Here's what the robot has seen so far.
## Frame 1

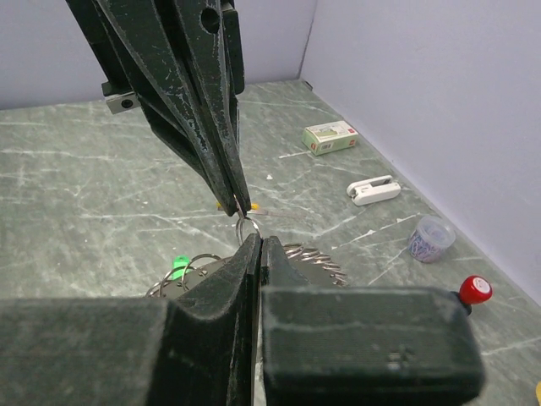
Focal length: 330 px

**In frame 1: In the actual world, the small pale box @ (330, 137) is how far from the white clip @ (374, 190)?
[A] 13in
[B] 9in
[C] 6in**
C

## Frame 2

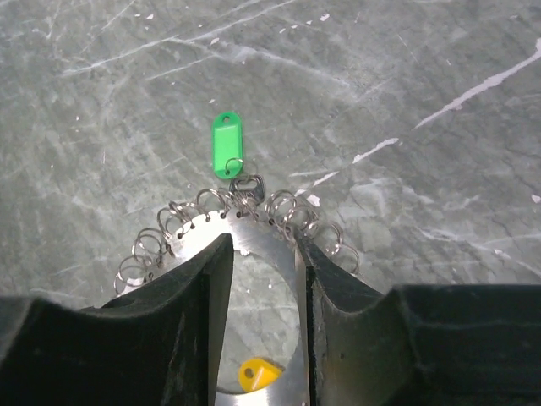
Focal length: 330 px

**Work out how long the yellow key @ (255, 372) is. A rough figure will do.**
1in

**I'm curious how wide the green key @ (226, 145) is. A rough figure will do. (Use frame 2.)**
1in

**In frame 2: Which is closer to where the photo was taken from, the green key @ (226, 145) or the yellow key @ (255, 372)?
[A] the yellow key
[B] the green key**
A

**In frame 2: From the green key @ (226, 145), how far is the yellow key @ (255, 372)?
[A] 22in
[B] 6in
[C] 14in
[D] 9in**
B

